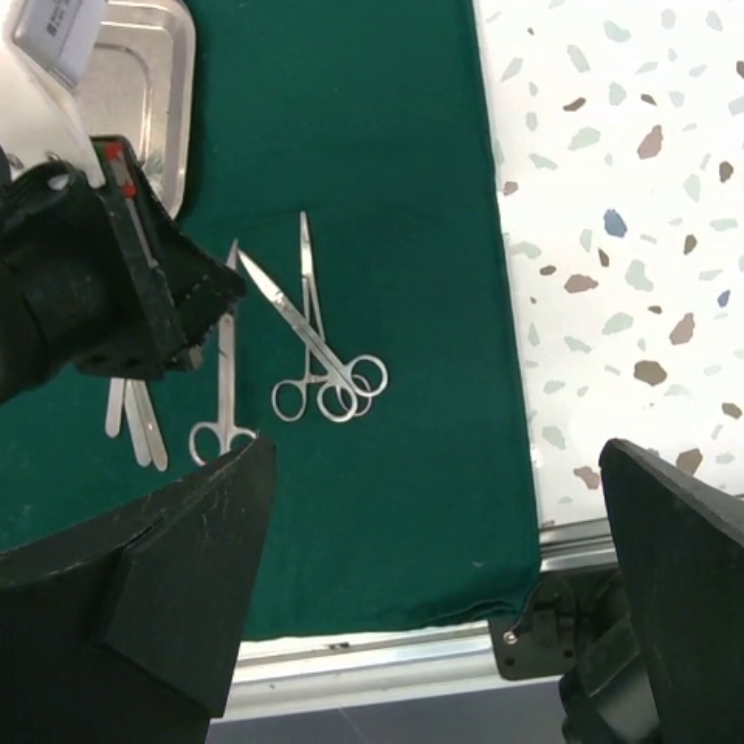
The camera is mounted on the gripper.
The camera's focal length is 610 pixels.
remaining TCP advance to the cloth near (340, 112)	30.9 cm.
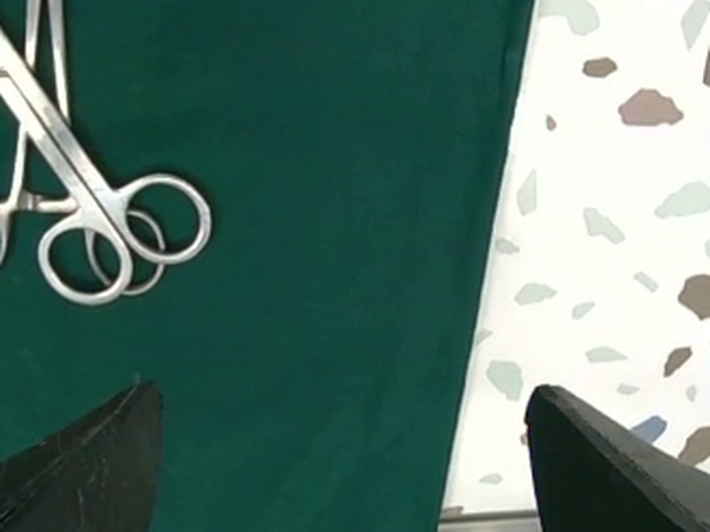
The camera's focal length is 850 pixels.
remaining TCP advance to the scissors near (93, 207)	9.9 cm.
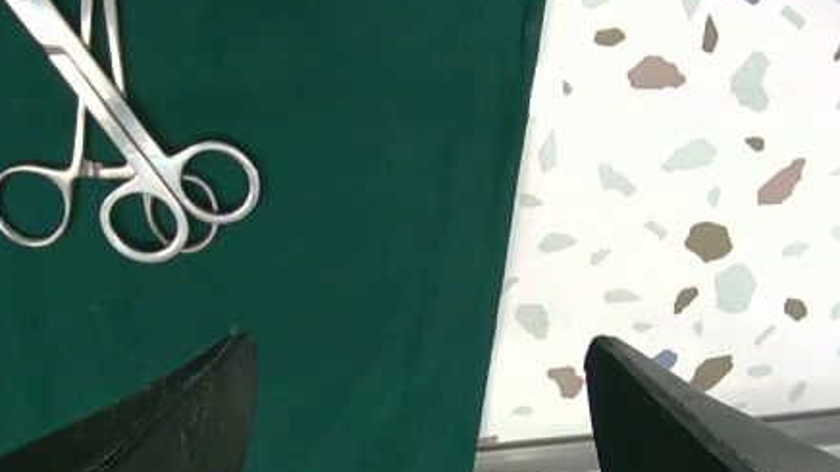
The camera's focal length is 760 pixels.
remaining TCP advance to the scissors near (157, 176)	9.5 cm.
